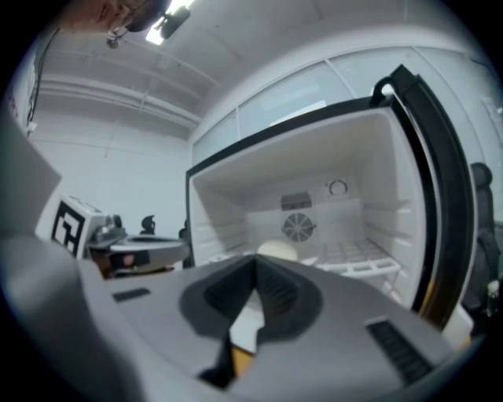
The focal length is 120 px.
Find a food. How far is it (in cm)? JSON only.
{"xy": [277, 250], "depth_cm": 18.9}
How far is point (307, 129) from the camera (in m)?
0.124
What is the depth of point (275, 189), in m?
0.357
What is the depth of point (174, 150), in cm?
177.2
